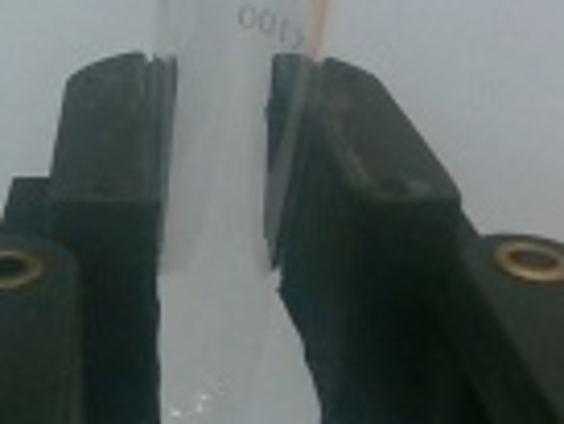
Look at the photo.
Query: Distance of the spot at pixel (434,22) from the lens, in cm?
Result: 27.8 centimetres
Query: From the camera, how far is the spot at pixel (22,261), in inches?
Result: 2.8 inches
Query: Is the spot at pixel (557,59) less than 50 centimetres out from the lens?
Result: yes
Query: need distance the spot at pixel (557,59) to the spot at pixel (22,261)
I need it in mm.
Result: 228 millimetres
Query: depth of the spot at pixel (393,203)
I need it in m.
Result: 0.075 metres
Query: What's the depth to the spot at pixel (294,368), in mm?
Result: 213 millimetres
